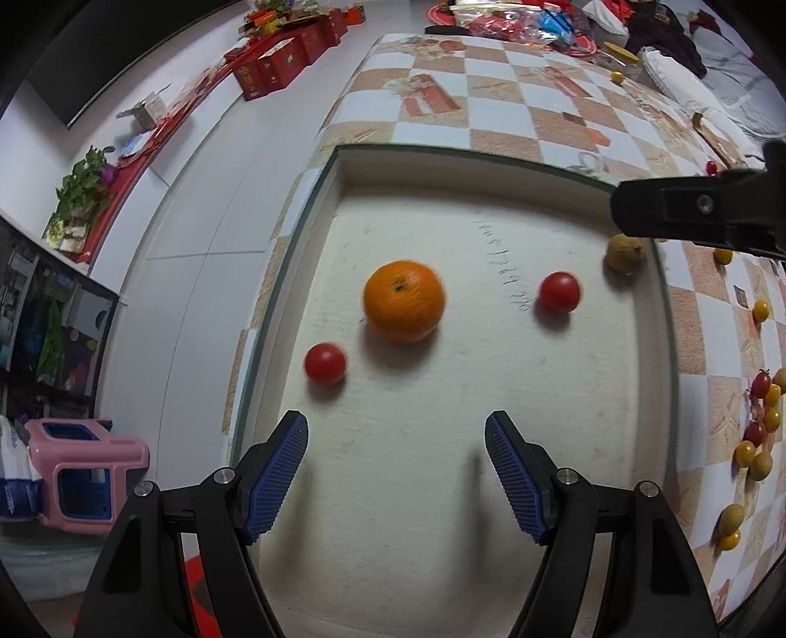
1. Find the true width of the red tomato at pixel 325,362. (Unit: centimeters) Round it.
2 cm
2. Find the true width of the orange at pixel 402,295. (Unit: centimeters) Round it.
4 cm
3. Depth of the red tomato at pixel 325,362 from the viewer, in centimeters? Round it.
14 cm
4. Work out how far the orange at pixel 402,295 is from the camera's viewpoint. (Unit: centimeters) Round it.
13 cm
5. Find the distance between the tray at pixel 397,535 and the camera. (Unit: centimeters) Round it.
12 cm
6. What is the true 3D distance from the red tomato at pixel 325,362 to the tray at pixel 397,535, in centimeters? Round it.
9 cm
